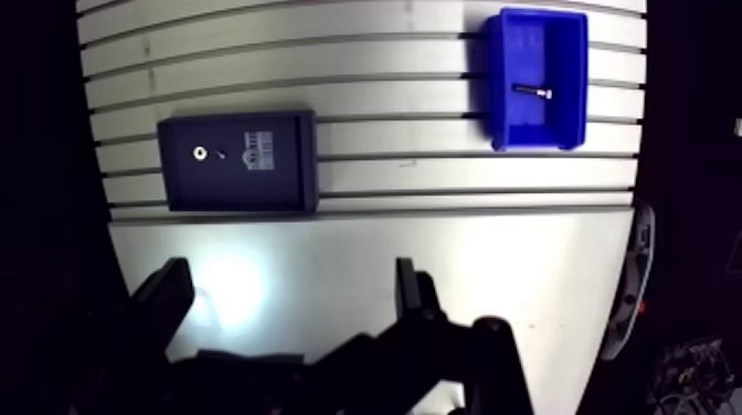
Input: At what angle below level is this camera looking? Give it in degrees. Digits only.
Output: 70
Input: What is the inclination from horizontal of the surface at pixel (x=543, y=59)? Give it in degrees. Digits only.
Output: 5
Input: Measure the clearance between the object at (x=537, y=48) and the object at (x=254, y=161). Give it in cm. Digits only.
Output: 20.8
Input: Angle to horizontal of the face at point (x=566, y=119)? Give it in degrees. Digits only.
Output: 84
